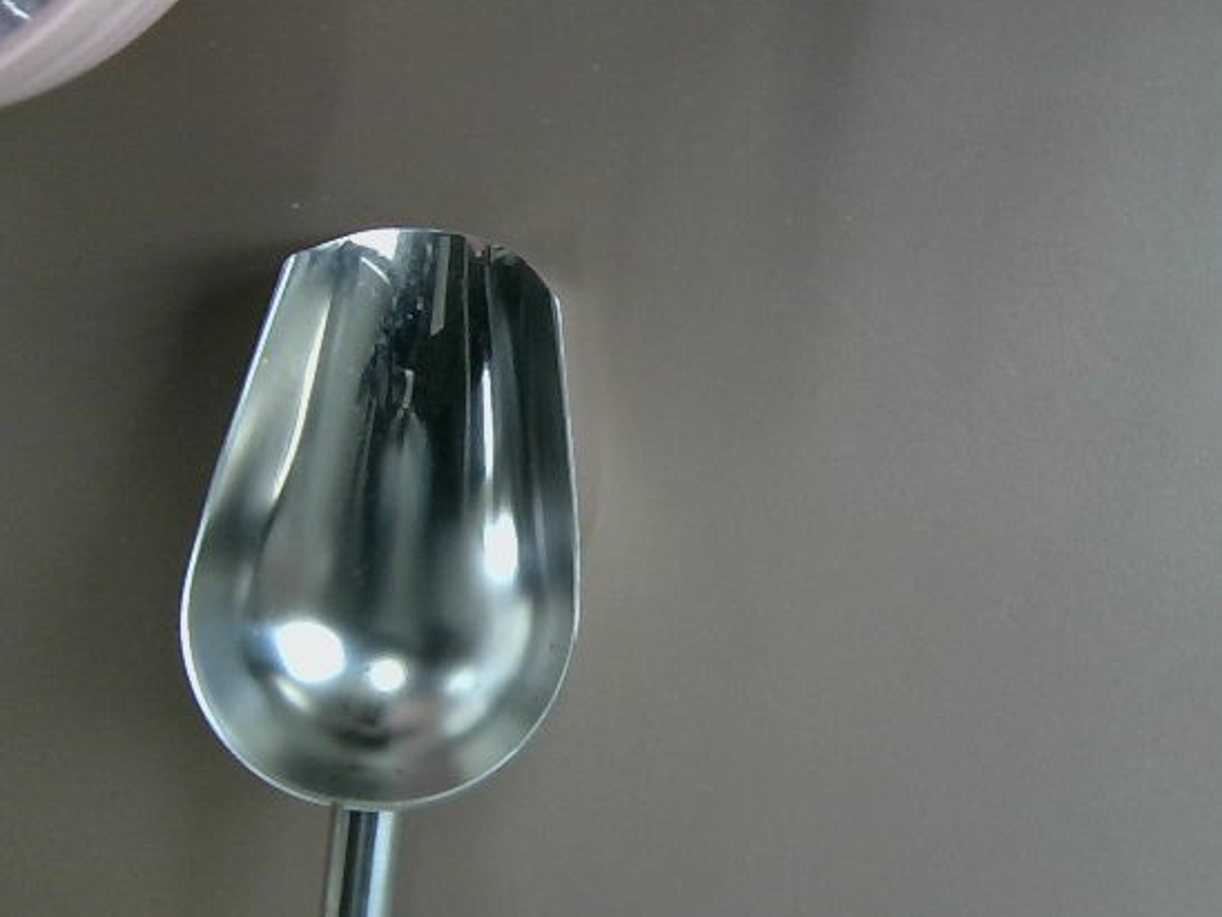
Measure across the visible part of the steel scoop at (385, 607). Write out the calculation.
Real span ~ 9.7 cm
Endpoints: (190, 559), (570, 654)
Span in pixels = sqrt((570 - 190)**2 + (654 - 559)**2) = 392 px
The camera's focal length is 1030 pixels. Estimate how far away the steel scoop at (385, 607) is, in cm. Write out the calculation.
Distance = focal length * real span / span in pixels = 1030 * 9.7 / 392 = 25.5 cm
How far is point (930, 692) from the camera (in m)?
0.32
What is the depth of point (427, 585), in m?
0.28
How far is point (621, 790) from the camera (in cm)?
31.6
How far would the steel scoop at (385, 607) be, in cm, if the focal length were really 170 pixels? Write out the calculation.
Distance = focal length * real span / span in pixels = 170 * 9.7 / 392 = 4.2 cm
